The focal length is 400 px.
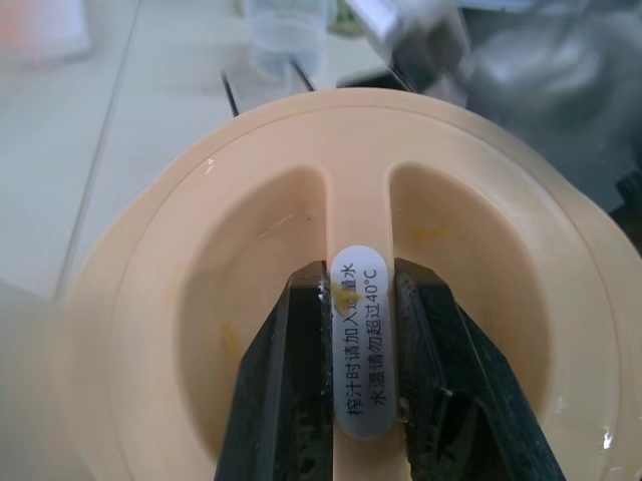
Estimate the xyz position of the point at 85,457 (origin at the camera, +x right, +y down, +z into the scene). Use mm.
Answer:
(-50, 46, 84)

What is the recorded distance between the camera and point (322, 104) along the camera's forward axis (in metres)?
0.12

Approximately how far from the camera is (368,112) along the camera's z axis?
4.44 inches

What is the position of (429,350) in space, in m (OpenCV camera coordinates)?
(0.018, 0.018, 0.065)

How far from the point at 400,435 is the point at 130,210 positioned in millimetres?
85

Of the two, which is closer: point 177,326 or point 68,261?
point 177,326

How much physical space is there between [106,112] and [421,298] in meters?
0.38

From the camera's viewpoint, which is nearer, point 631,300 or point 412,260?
point 631,300

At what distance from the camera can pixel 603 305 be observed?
0.09 meters

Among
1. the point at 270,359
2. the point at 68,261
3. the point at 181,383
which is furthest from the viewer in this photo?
the point at 68,261

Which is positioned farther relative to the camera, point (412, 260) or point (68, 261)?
point (68, 261)

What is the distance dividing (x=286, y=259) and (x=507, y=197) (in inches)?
2.46

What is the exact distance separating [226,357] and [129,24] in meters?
0.47

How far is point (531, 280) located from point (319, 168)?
0.06 m

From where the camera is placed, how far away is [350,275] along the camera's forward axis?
0.09m

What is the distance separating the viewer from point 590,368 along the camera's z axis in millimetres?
87

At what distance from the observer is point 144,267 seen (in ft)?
0.32

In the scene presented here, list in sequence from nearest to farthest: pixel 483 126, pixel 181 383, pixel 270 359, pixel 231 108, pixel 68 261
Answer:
1. pixel 270 359
2. pixel 181 383
3. pixel 483 126
4. pixel 68 261
5. pixel 231 108

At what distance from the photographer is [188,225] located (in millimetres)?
101

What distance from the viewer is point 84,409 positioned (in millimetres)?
87

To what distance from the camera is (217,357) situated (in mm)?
101

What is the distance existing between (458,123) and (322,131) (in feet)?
0.13

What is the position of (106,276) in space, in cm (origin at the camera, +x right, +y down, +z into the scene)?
(-5.2, 0.8, 9.7)
